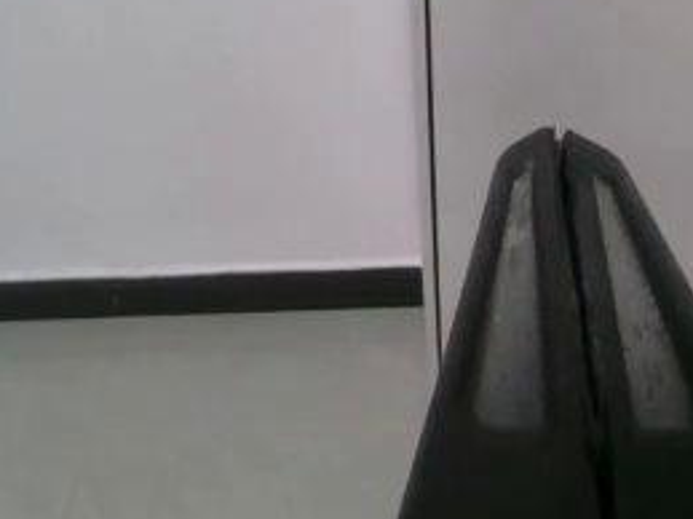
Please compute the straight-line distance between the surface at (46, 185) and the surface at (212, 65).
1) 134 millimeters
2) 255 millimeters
2
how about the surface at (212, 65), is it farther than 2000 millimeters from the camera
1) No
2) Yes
1
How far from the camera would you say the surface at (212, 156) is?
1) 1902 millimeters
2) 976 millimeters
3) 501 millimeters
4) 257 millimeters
2
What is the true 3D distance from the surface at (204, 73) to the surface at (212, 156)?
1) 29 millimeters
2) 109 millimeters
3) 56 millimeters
2
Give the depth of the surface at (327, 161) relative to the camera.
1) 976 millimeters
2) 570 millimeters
1
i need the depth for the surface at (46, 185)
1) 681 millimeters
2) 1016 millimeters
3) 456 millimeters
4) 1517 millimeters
2
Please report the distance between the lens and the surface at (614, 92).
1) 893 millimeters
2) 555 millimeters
2
